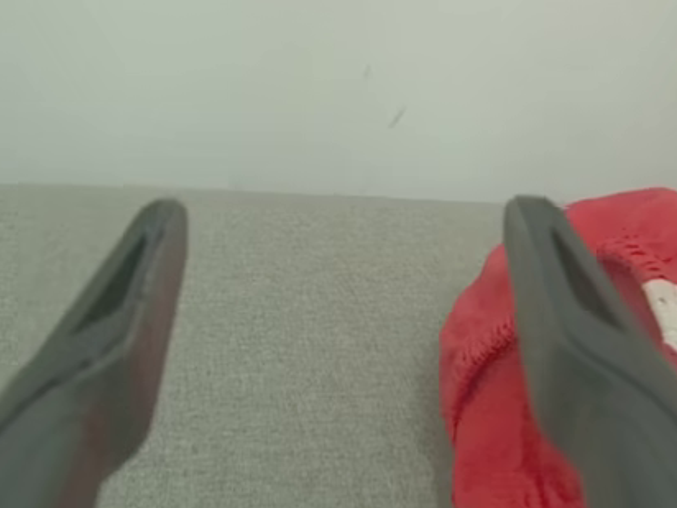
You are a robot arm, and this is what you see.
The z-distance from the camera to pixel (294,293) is 38.0 centimetres.
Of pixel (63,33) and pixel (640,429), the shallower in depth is pixel (640,429).
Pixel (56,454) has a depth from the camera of 7.7 centimetres.
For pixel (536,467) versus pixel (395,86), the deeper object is pixel (395,86).
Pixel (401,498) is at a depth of 27.8 centimetres.
